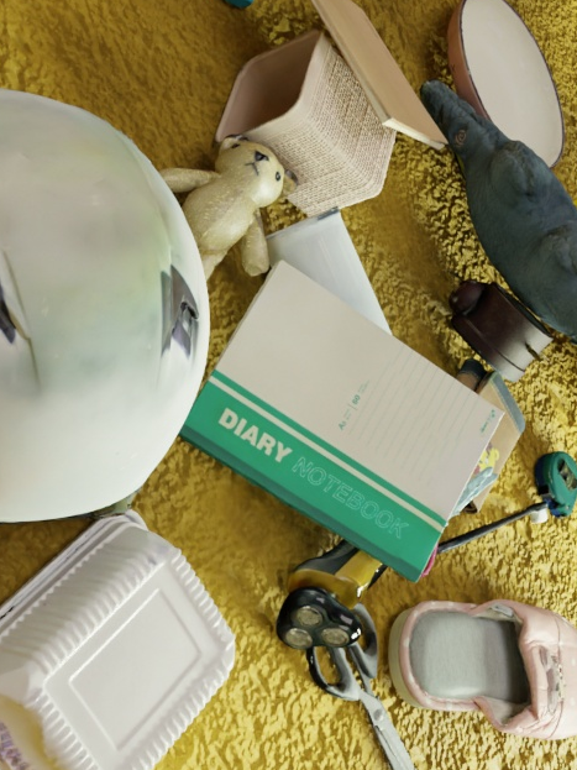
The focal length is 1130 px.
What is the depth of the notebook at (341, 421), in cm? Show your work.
Opposite edges: (221, 353), (460, 506)
Actual size across the line of sight ≈ 20.6 cm
Size in pixels = √((460 − 221)² + (506 − 353)²) = 284 px
Depth = focal length × actual size / size in pixels = 1130 × 20.6 / 284 = 82.0 cm
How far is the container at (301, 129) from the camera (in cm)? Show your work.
Opposite edges: (253, 57), (357, 204)
Actual size across the line of sight ≈ 14.0 cm
Size in pixels = √((357 − 253)² + (204 − 57)²) = 180 px
Depth = focal length × actual size / size in pixels = 1130 × 14.0 / 180 = 87.9 cm
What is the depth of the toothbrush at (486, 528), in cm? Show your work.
Opposite edges: (438, 546), (548, 509)
Actual size across the line of sight ≈ 10.3 cm
Size in pixels = √((548 − 438)² + (546 − 509)²) = 116 px
Depth = focal length × actual size / size in pixels = 1130 × 10.3 / 116 = 100.3 cm
